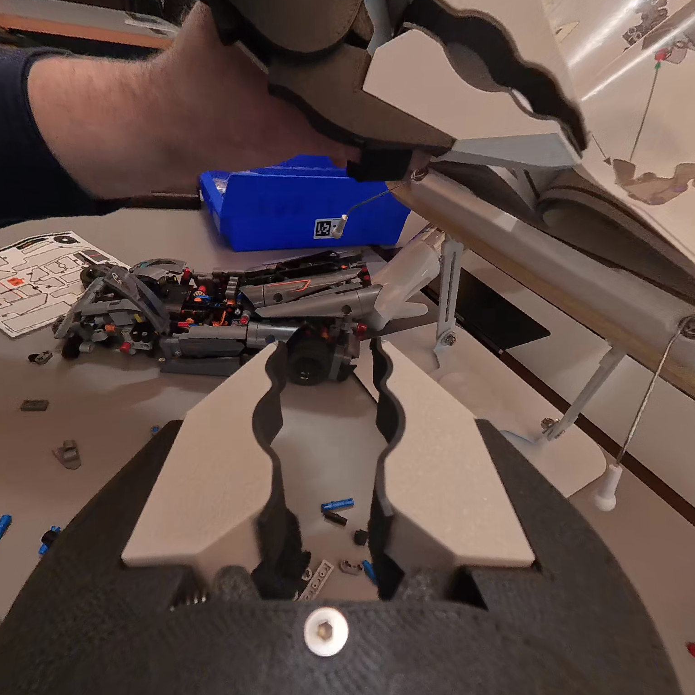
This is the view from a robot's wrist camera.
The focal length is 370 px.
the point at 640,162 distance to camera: 17.2 cm
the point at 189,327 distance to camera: 30.5 cm
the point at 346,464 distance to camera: 28.5 cm
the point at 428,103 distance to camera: 14.6 cm
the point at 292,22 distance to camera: 12.9 cm
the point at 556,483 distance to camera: 30.2 cm
